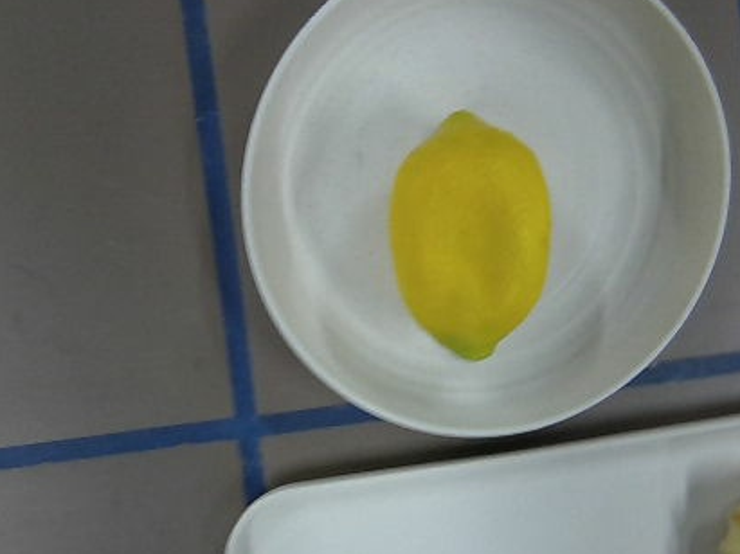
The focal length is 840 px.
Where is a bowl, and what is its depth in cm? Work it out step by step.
Pixel: (528, 33)
Edge pixels: (243, 185), (728, 185)
Span in the image = 728 - 243 = 485 px
Real span ~ 19.9 cm
Distance from the camera = focal length * real span / span in the image = 840 * 19.9 / 485 = 34.5 cm
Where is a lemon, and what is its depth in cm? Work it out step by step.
Pixel: (469, 202)
Edge pixels: (391, 235), (550, 235)
Span in the image = 550 - 391 = 159 px
Real span ~ 5.7 cm
Distance from the camera = focal length * real span / span in the image = 840 * 5.7 / 159 = 30.1 cm
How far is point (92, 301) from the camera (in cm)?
36.1
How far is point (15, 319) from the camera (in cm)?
36.1
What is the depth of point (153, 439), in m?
0.372
